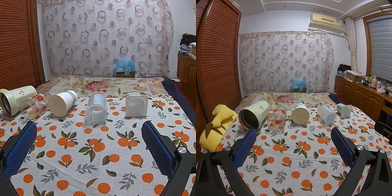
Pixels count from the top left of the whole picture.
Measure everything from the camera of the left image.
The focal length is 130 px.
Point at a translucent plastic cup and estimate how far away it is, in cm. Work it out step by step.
Position in the image: (96, 110)
Opposite edges: (85, 110), (106, 108)
Size in pixels = √((106 − 85)² + (110 − 108)²) = 21 px
Physical size ≈ 5.3 cm
Depth = focal length × physical size ÷ size in pixels = 130 × 5.3 ÷ 21 = 32.8 cm
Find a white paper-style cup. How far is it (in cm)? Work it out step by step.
Position in the image: (62, 103)
Opposite edges: (54, 94), (70, 108)
Size in pixels = √((70 − 54)² + (108 − 94)²) = 21 px
Physical size ≈ 6.4 cm
Depth = focal length × physical size ÷ size in pixels = 130 × 6.4 ÷ 21 = 39.6 cm
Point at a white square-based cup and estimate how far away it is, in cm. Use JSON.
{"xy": [136, 105], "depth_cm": 33.8}
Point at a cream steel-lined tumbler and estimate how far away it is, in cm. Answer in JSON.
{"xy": [16, 99], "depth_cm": 38.2}
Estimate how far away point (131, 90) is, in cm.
116.9
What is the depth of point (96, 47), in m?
2.161
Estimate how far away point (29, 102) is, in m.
0.356
